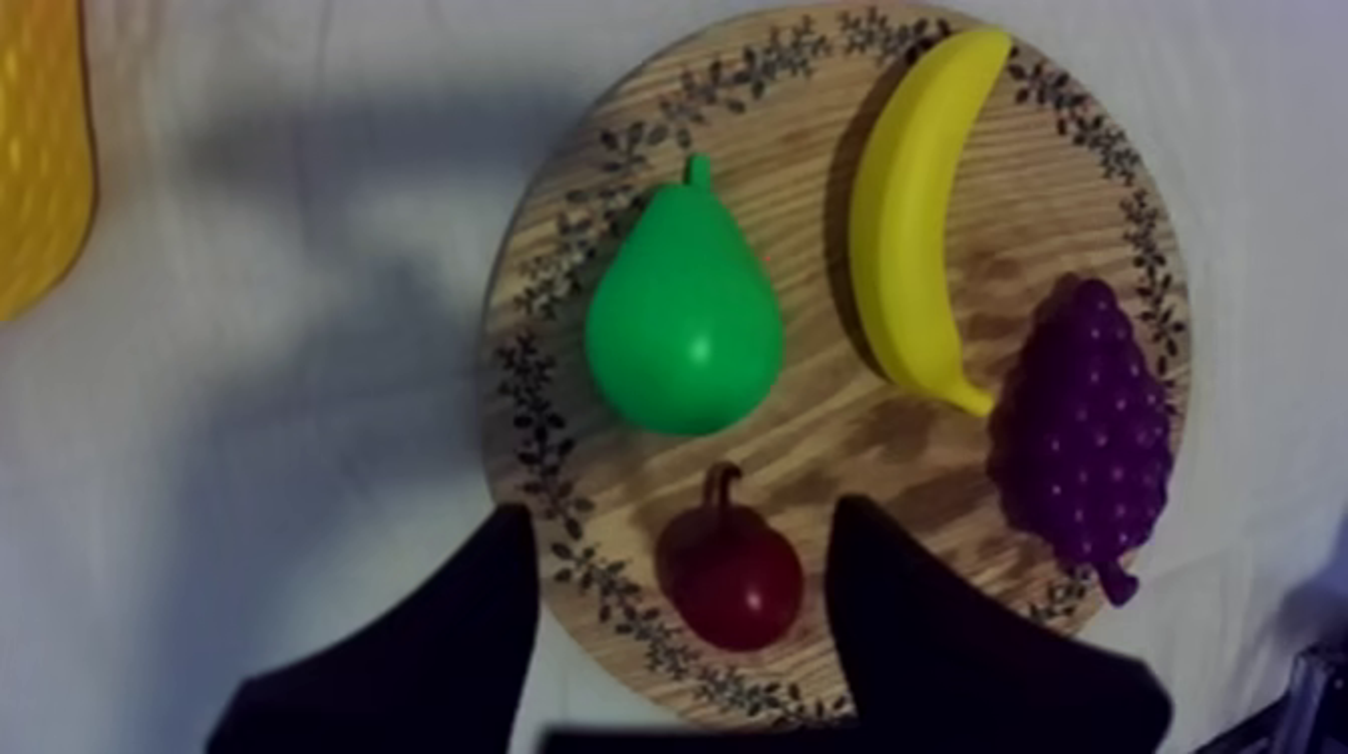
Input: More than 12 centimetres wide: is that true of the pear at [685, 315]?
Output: No
